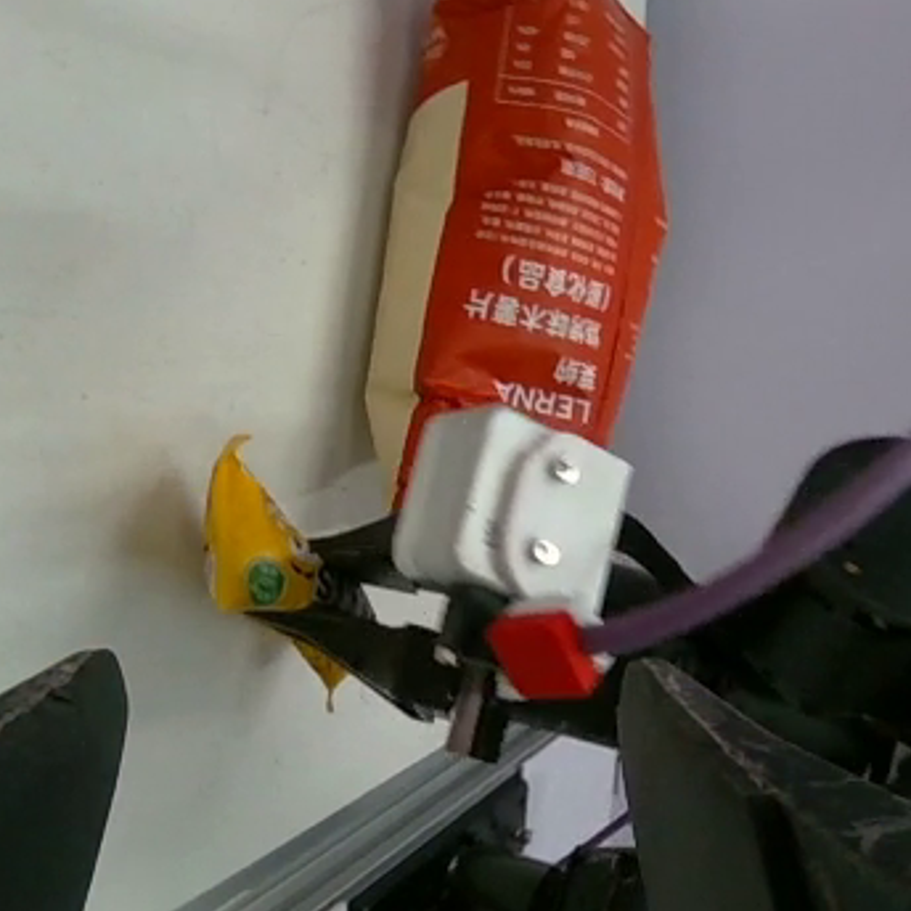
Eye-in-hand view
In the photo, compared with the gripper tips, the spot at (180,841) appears lower.
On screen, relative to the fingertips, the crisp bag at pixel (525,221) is higher.
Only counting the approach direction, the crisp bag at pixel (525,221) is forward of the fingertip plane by 28 cm.
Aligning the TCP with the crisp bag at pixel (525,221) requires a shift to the right.
